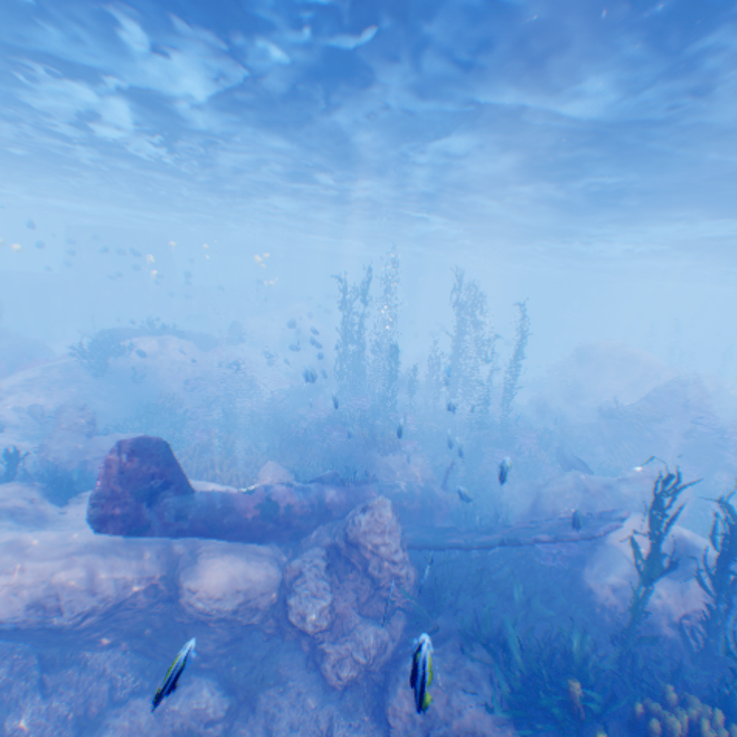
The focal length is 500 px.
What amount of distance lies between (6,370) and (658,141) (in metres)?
30.6

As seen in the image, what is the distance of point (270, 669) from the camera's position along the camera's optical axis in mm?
9969

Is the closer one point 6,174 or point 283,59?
point 283,59

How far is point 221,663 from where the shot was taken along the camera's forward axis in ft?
34.5

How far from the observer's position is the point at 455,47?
506 inches

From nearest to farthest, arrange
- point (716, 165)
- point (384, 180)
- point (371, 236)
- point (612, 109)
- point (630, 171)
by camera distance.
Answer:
point (612, 109) < point (716, 165) < point (630, 171) < point (384, 180) < point (371, 236)

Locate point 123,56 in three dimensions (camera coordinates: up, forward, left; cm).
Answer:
(908, 1512, 723)

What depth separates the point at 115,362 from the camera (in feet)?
80.3

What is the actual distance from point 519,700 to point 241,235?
190 feet

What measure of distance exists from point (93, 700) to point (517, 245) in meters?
43.5

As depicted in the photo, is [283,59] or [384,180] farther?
[384,180]

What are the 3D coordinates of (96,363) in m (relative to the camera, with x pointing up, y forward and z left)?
(0.14, 23.07, 12.83)

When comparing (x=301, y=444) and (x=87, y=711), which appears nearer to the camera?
(x=87, y=711)

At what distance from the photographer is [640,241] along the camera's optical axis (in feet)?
120

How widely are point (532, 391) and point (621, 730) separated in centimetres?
3567

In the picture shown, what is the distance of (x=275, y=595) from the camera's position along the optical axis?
32.6 feet

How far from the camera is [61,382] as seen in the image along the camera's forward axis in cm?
2177

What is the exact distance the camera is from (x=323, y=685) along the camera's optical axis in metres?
9.52

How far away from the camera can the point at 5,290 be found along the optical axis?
42827 mm

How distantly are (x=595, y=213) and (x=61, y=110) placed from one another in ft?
87.6

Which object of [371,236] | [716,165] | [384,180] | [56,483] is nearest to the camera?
[56,483]

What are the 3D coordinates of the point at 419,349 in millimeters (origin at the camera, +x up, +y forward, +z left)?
(2619, 79601, -7993)

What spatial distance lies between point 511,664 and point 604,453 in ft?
57.4
